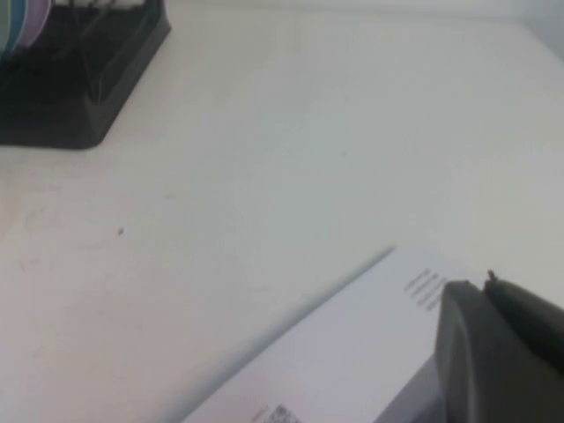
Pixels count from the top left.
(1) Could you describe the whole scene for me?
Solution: A pale, mostly bare tabletop fills the view, with a few small dark specks on it. A flat white piece with some faint printed markings lies toward the bottom, next to a dark gripper part at the lower right. At the upper left, a black rack or container holds something with rounded, colored edges.
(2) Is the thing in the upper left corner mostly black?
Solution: Yes, it is mostly black.
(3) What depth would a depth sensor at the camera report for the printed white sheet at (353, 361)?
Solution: 10.0 inches
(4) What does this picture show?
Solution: It shows a light-colored table surface with a flat white item near a dark gripper and a black holder in the far corner.
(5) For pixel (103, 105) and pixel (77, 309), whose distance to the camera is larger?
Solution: pixel (103, 105)
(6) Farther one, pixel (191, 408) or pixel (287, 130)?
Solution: pixel (287, 130)
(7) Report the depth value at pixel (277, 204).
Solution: 14.4 inches
